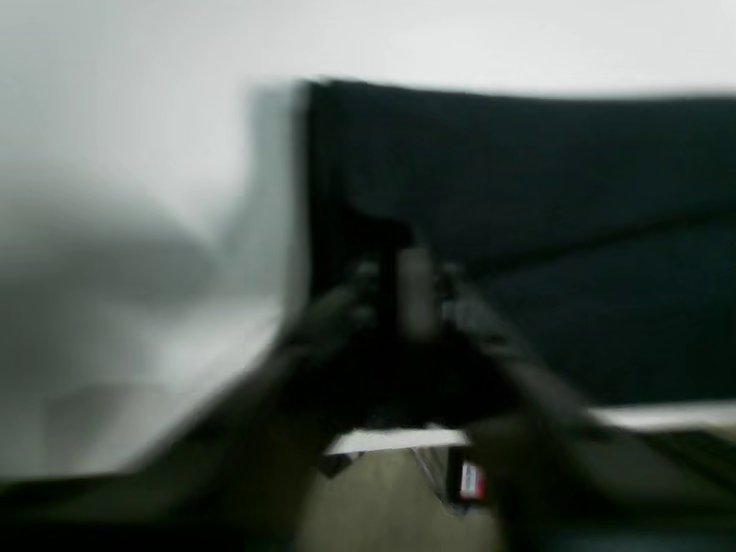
Input: What's the camera depth reading for the T-shirt at (629, 253) (centimetres)? Number only.
Output: 19.4
Input: Does the camera see point (76, 358) from a shorter distance than point (257, 438)?
Output: nope
Input: Measure the T-shirt at (629, 253) to point (528, 132), straight line. [centimetres] Number only.
Output: 7.7
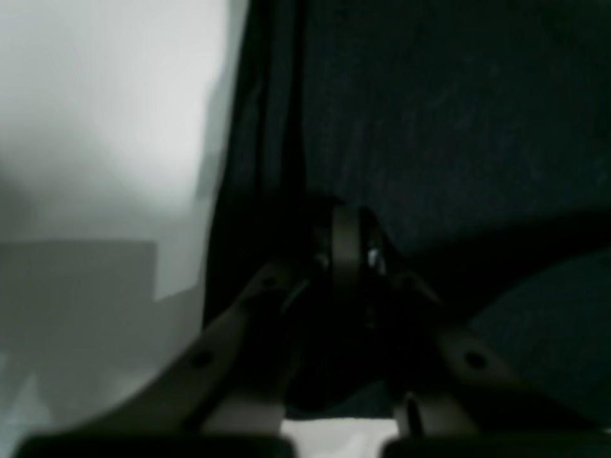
Input: What's the camera depth reading for the T-shirt at (499, 128) (centimetres)? Number only.
Output: 11.8
Input: Does the camera see point (470, 142) from a shorter distance than point (461, 349)?
Output: nope
Input: Measure the T-shirt at (499, 128) to point (79, 366), straight line. [centimetres] Number only.
Output: 16.8
